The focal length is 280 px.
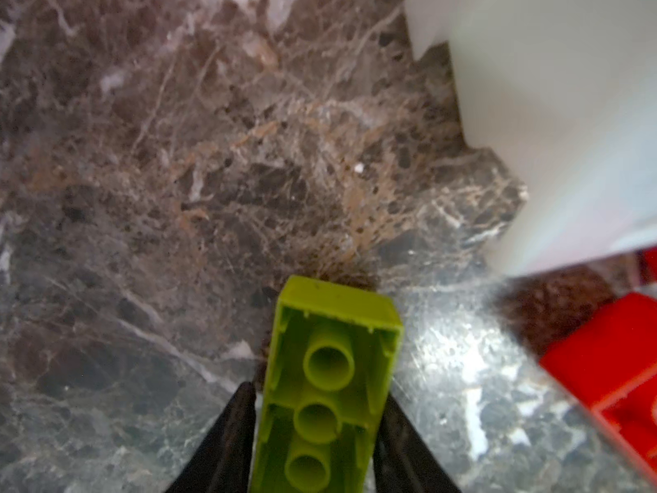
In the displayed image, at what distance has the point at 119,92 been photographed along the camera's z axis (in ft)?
0.271

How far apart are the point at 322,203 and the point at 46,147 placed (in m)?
0.096

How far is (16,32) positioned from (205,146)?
7.1 centimetres

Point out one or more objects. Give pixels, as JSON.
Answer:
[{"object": "white bin wall", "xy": [584, 127]}, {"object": "lime green lego", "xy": [332, 341]}, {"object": "loose red lego", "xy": [648, 384]}]

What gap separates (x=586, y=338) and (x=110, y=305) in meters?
0.152

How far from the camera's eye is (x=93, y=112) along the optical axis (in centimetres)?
8.4

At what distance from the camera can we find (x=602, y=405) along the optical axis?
2.78 inches

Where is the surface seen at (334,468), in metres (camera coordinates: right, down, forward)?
(0.002, 0.064, 0.088)

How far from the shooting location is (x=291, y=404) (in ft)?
0.262

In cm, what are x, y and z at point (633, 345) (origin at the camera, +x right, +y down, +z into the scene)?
(7.3, 2.2, 7.3)

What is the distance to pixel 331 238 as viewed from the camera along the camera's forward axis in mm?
89

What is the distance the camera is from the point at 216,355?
100 millimetres

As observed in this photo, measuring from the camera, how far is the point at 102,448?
11.0cm

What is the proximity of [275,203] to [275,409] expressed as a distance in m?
0.060

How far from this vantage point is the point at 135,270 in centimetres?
9.4

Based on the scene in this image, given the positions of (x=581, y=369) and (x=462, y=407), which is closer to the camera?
(x=581, y=369)
